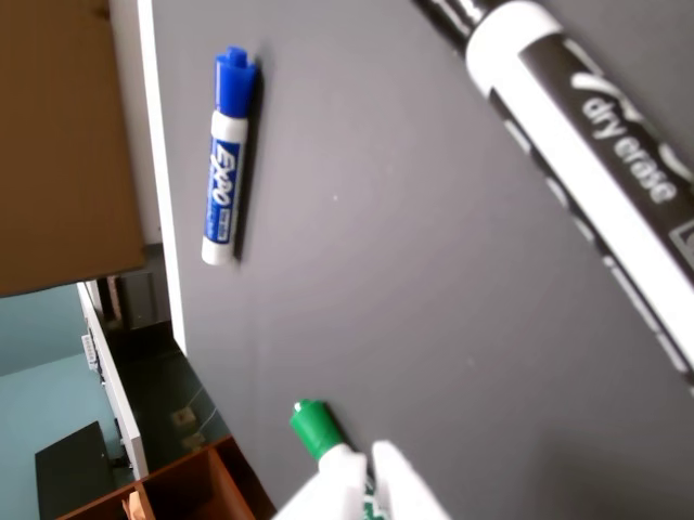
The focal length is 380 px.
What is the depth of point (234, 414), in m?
0.33
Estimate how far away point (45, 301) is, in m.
2.52
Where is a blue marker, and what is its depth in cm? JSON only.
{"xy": [234, 75], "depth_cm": 16.0}
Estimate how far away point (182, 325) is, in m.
0.41
